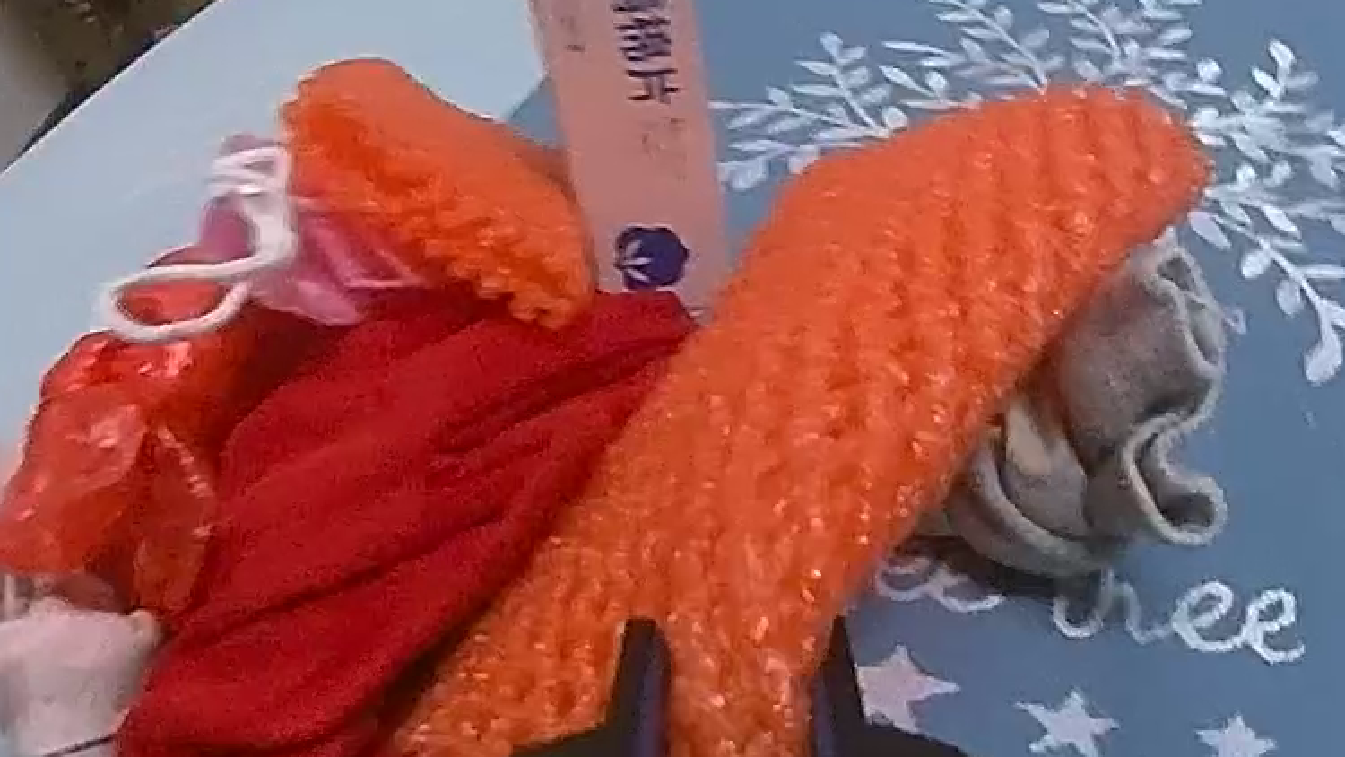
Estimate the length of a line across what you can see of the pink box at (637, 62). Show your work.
Real size ≈ 3.0 cm
Endpoints: (549, 79), (698, 51)
Apparent size = √((698 - 549)² + (79 - 51)²) = 152 px
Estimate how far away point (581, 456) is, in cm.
18.2
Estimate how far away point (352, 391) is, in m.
0.176
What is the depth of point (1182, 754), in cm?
15.5
